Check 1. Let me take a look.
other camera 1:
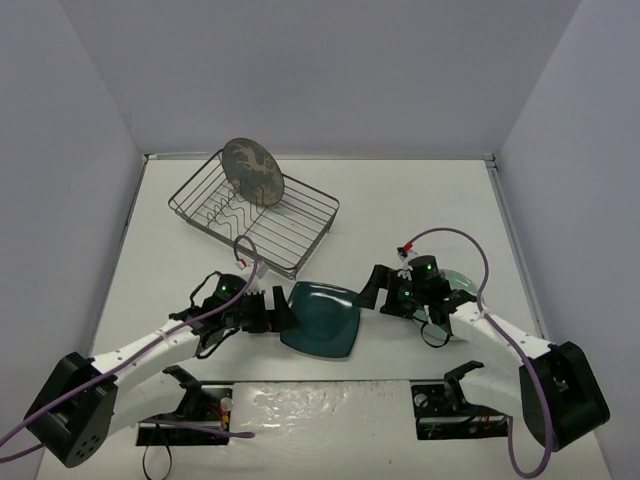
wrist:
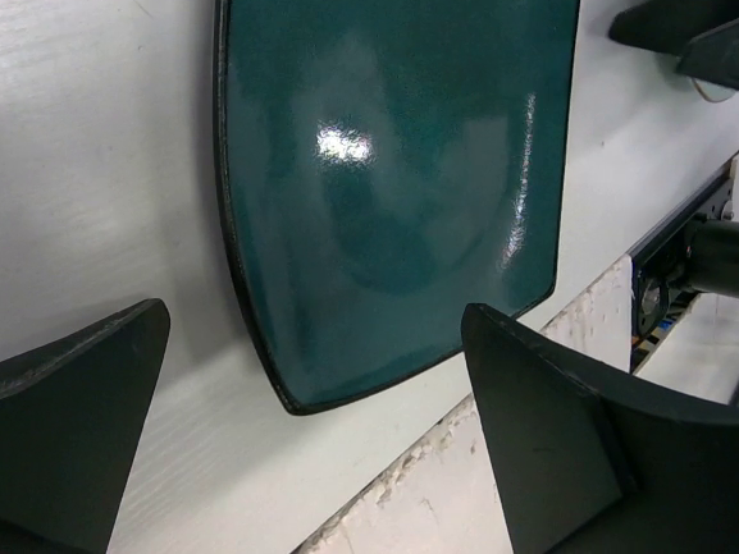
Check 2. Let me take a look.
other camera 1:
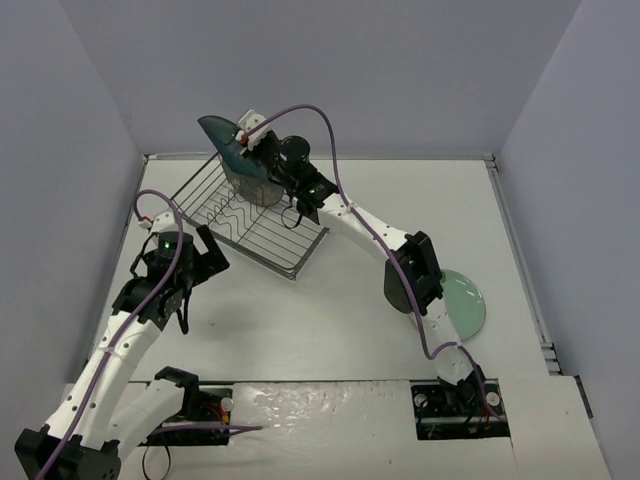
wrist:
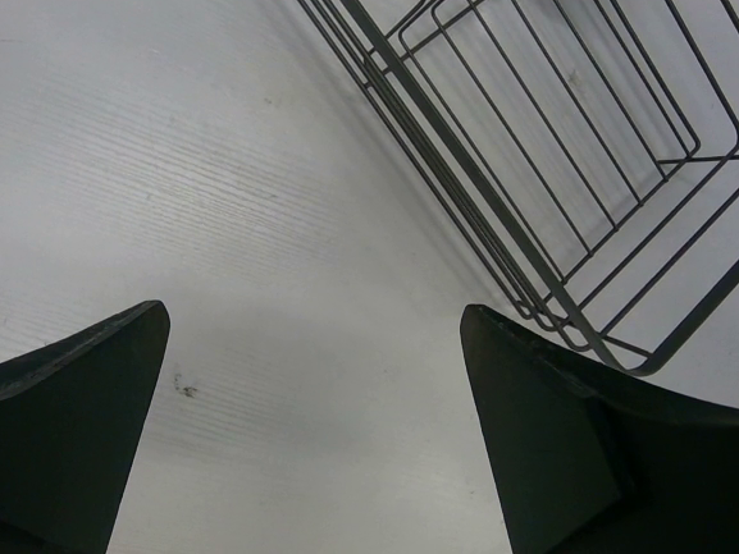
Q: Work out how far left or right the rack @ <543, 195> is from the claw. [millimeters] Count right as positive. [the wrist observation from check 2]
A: +159
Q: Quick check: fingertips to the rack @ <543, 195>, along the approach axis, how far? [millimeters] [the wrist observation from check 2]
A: 185
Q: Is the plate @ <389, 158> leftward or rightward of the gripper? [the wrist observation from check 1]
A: right
